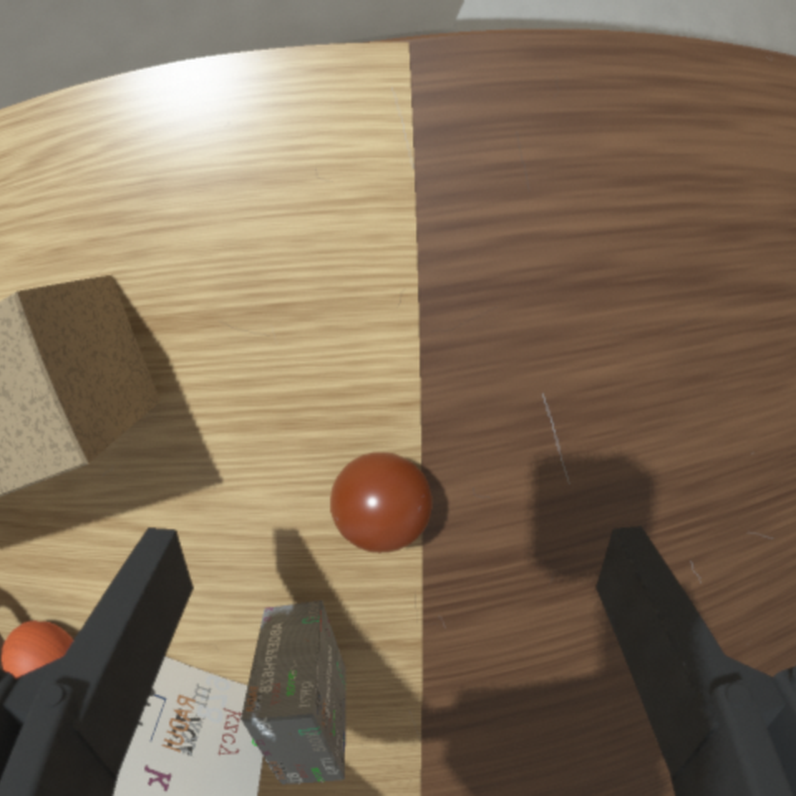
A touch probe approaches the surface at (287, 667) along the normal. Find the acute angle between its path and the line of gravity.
90 deg.

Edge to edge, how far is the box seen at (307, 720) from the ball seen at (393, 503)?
3.8 cm.

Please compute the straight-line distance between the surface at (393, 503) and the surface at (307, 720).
6.9 cm.

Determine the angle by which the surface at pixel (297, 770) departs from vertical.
90 deg.

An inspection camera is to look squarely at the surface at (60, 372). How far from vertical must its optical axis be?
90 deg.

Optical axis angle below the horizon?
73 deg.

